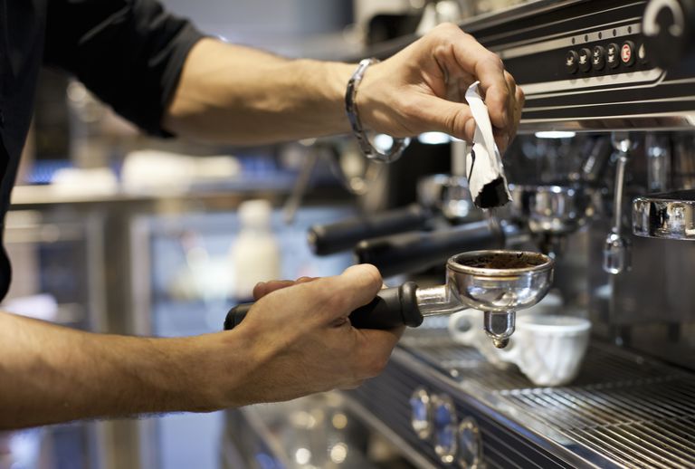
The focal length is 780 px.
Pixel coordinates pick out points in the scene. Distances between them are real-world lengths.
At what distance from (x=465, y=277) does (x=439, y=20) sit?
28.0 inches

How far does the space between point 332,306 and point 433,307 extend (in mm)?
82

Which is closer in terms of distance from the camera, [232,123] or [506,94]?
[506,94]

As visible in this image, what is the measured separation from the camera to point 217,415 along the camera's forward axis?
2084 millimetres

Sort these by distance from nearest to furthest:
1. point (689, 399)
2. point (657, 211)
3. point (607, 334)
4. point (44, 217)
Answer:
1. point (657, 211)
2. point (689, 399)
3. point (607, 334)
4. point (44, 217)

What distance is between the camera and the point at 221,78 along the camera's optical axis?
1104 millimetres

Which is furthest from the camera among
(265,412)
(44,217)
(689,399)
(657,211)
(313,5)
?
(313,5)

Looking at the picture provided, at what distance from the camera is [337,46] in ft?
9.59

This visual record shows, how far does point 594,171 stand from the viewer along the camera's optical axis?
852 mm

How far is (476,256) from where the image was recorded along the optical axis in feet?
2.01

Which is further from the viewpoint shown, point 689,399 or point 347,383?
point 689,399

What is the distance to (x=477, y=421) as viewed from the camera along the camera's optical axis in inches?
31.4

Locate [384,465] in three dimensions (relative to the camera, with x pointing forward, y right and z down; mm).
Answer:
(1002, 47, 298)

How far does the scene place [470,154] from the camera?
0.63 m

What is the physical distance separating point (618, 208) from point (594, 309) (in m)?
0.29

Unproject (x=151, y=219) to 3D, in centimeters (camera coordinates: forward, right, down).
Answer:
(224, -56, -4)

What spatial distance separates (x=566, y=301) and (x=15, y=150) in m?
0.74

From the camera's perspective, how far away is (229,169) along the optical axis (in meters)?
2.54

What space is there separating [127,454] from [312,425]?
3.72 feet

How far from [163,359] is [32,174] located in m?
2.10

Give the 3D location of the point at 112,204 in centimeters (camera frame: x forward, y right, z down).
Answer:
(217, -66, -8)

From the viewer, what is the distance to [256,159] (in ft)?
8.95

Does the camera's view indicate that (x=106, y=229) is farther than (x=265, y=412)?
Yes
